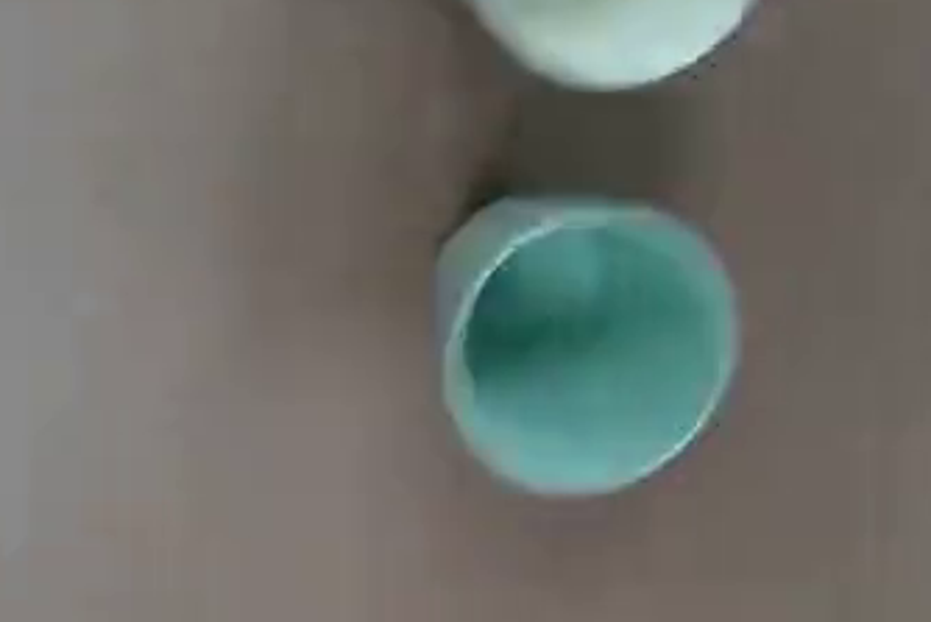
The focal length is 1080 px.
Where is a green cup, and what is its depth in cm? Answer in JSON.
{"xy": [589, 324], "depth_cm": 35.7}
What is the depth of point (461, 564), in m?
0.387
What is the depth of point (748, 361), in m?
0.386
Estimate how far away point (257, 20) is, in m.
0.317
